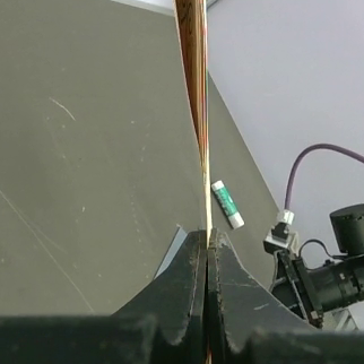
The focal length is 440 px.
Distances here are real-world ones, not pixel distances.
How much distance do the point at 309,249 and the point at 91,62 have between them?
0.56 metres

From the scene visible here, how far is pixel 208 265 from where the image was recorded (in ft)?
0.35

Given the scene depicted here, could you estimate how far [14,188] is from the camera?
0.45 metres

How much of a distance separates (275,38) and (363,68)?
18.8 cm

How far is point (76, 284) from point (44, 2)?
0.40 m

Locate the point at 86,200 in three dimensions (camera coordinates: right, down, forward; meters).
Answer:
(-0.109, 0.021, 0.514)

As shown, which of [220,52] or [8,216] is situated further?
[220,52]

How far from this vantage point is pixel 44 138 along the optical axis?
51.0 centimetres

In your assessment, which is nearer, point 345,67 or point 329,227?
point 345,67

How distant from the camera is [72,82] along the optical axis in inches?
23.15

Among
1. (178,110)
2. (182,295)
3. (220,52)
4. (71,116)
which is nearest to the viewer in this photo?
(182,295)

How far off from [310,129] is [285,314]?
0.86 metres

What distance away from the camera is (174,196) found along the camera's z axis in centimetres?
64.4

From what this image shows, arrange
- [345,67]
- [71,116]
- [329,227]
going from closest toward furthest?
[71,116]
[345,67]
[329,227]

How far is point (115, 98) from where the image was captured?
25.29 inches

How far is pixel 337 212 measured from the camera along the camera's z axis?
56.4 cm

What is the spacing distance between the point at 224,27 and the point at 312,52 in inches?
8.05

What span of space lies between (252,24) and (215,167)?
0.35m

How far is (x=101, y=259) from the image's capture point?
0.49 m

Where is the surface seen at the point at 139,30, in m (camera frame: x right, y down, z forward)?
(-0.074, -0.267, 0.781)

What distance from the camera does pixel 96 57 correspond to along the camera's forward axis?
2.138ft

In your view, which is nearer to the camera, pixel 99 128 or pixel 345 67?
pixel 99 128

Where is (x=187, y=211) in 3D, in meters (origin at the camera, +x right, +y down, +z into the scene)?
(0.008, 0.042, 0.650)
